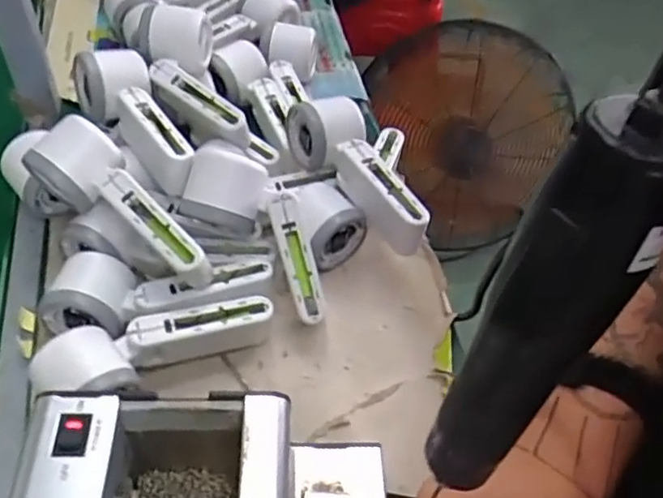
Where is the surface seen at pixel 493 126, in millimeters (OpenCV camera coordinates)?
(363, -276, 1419)

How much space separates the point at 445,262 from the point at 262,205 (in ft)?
3.806

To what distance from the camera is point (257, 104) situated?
0.659 metres

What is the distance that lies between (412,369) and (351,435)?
0.249 feet

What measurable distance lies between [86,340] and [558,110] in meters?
1.298

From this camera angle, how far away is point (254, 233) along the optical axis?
53.0 cm

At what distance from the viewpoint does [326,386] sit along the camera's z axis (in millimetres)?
482

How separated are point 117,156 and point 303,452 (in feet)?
0.896

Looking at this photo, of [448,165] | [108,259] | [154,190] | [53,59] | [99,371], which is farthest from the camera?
[448,165]

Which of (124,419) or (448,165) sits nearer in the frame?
(124,419)

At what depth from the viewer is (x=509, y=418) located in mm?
255

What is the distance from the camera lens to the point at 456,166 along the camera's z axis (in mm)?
1474

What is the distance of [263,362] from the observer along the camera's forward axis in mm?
497

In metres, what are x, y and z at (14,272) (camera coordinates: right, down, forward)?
(-0.263, 0.019, 0.525)

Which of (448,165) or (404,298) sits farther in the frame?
(448,165)

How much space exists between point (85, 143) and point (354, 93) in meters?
0.364

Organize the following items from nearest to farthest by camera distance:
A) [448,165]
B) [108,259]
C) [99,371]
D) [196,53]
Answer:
[99,371], [108,259], [196,53], [448,165]

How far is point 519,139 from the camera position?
1475 millimetres

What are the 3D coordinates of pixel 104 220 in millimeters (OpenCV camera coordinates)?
(-181, -23, 504)

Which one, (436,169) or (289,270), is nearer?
(289,270)

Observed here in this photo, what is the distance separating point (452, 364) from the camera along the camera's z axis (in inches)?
19.58

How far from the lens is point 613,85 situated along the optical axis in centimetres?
237.6

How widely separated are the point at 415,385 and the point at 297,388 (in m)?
0.090
